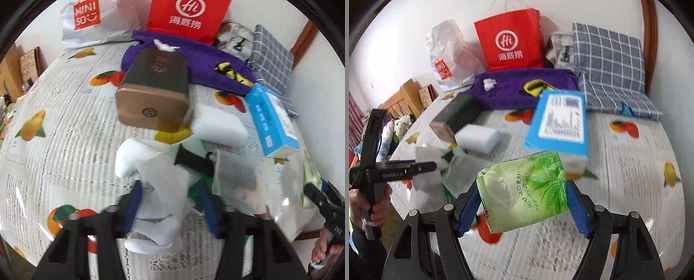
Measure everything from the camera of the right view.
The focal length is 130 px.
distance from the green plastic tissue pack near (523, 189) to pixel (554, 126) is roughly 120 millimeters
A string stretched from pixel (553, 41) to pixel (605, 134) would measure 375 millimeters.
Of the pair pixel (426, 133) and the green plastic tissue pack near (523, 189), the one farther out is pixel (426, 133).
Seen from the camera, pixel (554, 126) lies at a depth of 192 millimeters.
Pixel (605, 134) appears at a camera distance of 237 millimeters.
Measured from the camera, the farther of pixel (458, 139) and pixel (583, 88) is pixel (583, 88).
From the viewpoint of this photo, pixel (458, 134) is 247 millimeters away.
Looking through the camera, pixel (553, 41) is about 352 millimeters away.
